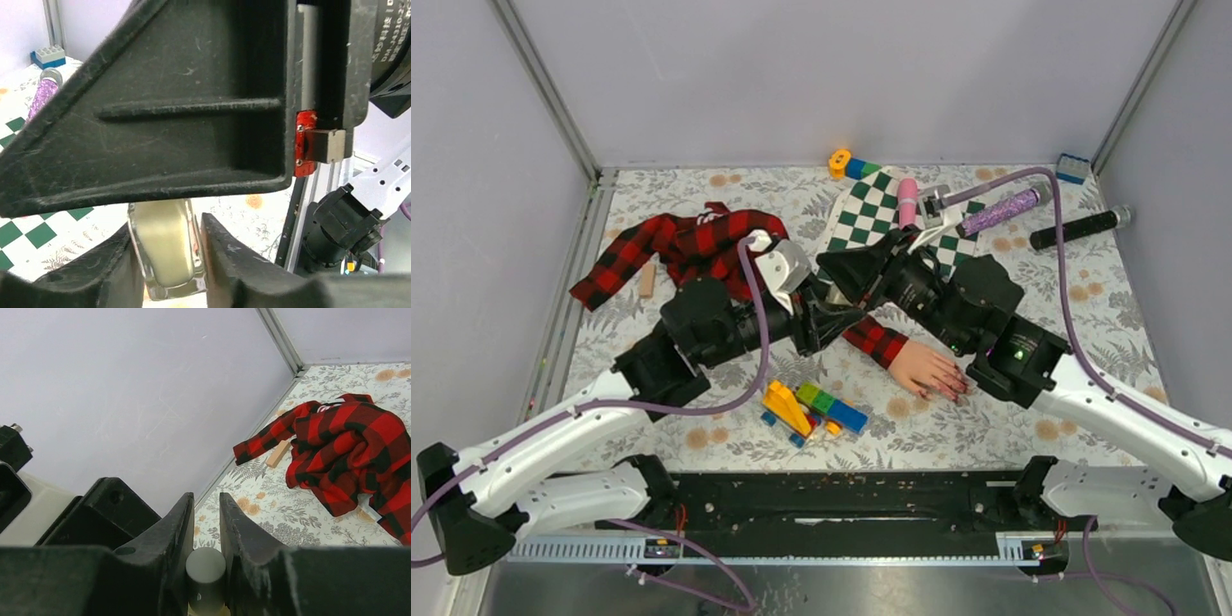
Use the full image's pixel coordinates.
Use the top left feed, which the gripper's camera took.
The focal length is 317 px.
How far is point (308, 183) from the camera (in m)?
0.643
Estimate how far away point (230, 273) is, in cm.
8.2
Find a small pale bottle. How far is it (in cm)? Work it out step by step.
Position in the image: (168, 250)
Opposite edges: (136, 253), (198, 243)
Span in the image = √((198 - 136)² + (253 - 243)²) = 63 px
Real span ≈ 2.0 cm
Distance = focal length · real span / span in the image = 317 · 2.0 / 63 = 10.1 cm
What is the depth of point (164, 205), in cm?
10.2
